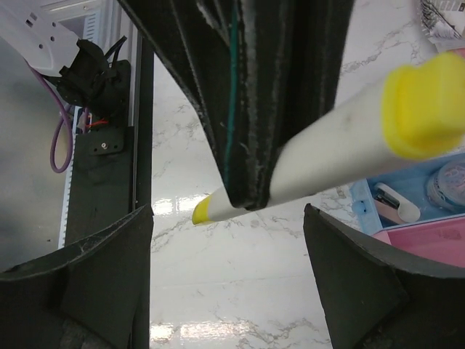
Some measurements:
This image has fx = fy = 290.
**Question:** need to line the fingers up with the pink bin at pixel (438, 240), which way, left or right?
A. right
B. left
**Answer:** A

**Question:** Determine if the end effector, advanced 14 centimetres along its pointing direction, would still be short of the pink bin.
A. Yes
B. No
**Answer:** B

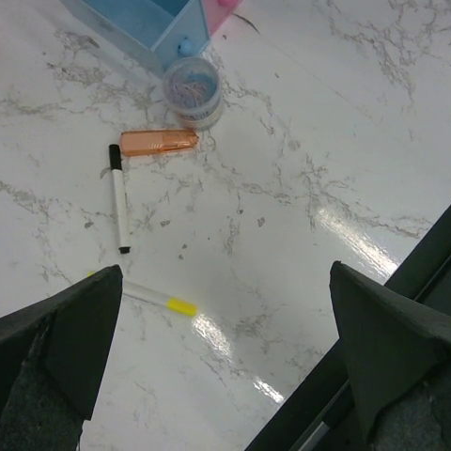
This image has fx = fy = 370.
**Question:** need to line the fingers up with the light blue bin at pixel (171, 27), which way, left or right?
A. right
B. left
**Answer:** B

**Question:** Determine if the end effector, advanced 60 centimetres along its pointing direction, would still be short of the light blue bin.
A. No
B. Yes
**Answer:** A

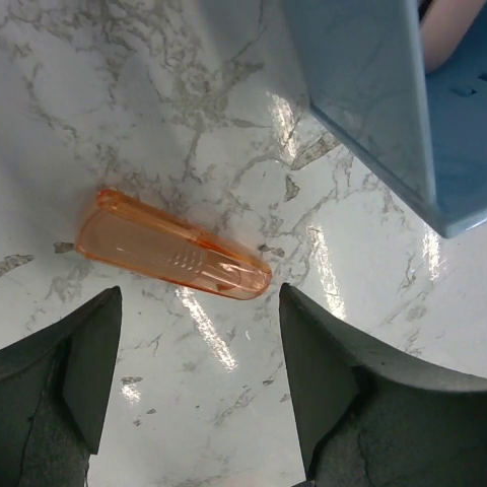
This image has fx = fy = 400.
**Question:** need to line the fingers up with the light blue bin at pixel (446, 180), which way, left or right?
A. left
B. right
**Answer:** B

